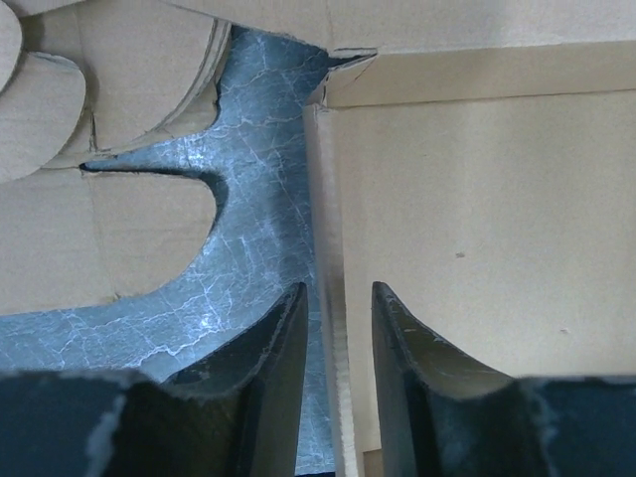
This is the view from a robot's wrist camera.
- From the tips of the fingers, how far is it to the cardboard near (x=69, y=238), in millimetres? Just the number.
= 117
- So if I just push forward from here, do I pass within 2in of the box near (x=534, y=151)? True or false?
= False
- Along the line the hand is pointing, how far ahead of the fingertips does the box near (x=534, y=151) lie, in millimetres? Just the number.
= 76
